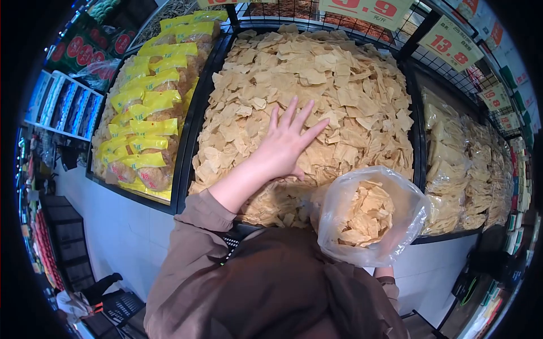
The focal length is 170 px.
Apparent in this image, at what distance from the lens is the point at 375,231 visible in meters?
0.298

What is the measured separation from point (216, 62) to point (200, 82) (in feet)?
0.340

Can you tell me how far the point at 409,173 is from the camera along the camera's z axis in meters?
0.462

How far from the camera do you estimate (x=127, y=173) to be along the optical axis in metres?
0.469

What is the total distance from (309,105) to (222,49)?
506mm

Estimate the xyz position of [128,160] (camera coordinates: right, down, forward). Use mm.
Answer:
(-504, -38, 410)

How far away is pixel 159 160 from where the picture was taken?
1.356 ft

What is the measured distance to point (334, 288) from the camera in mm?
175

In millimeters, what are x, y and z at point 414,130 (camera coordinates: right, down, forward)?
(513, -159, 505)

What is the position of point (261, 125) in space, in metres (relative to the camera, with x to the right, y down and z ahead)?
(-0.044, -0.105, 0.383)

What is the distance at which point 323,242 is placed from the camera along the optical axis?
250mm

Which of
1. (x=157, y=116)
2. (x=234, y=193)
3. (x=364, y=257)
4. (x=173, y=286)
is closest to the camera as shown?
(x=173, y=286)

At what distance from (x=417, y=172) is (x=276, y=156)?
528 mm

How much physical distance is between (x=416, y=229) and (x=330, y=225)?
0.542ft

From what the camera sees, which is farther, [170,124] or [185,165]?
[185,165]

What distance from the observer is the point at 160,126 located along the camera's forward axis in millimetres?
432

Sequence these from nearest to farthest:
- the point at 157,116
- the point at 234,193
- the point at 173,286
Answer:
the point at 173,286 < the point at 234,193 < the point at 157,116

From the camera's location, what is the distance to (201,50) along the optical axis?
1.622 feet

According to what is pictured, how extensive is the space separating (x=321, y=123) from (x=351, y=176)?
121mm

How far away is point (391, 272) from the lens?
37.6 centimetres

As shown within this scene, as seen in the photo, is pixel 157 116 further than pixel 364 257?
Yes

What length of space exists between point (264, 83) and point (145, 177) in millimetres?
486

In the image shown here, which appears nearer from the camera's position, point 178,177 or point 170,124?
point 170,124
